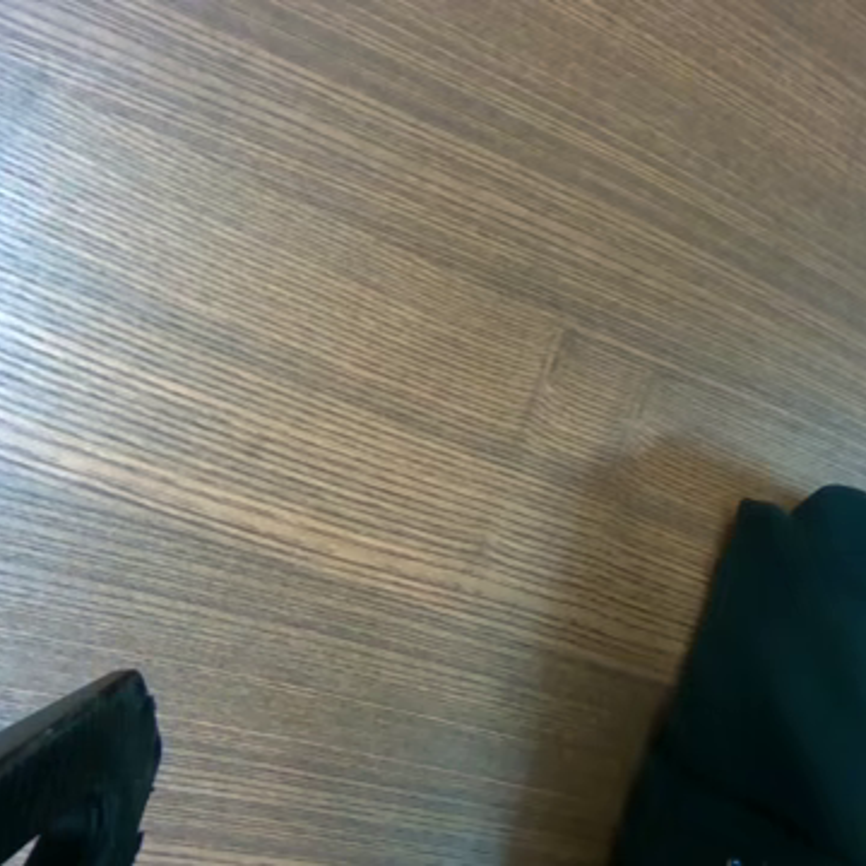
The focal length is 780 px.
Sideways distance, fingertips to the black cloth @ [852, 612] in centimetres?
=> Right 10.0 cm.
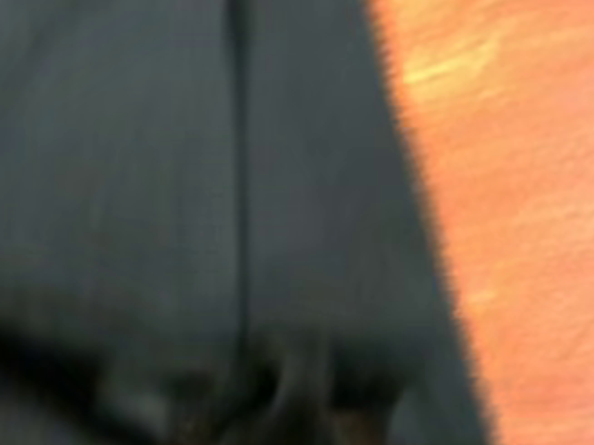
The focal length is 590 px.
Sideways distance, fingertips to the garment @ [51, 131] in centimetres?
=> Left 6.0 cm.
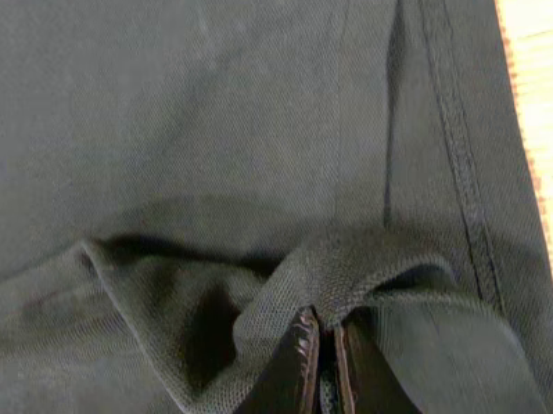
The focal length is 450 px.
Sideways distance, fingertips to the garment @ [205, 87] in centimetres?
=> Left 4.4 cm.
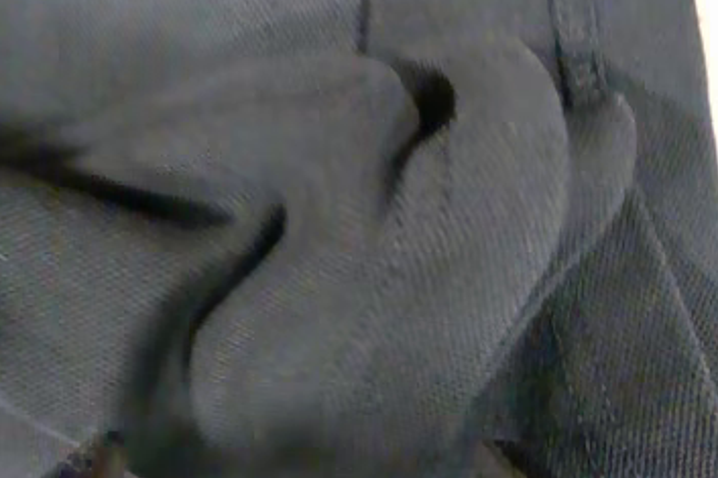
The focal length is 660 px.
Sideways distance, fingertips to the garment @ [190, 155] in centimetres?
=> Left 2.1 cm.
